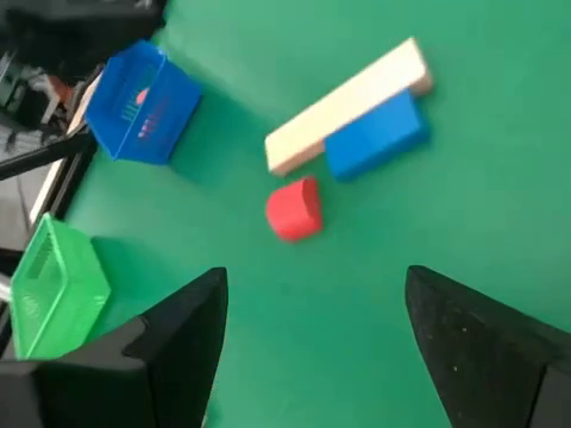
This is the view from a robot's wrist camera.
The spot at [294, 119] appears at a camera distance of 27.6 centimeters.
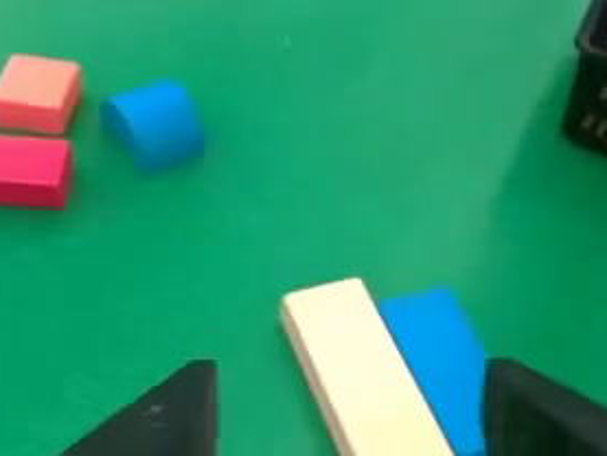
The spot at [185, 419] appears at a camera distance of 8.2 centimeters.
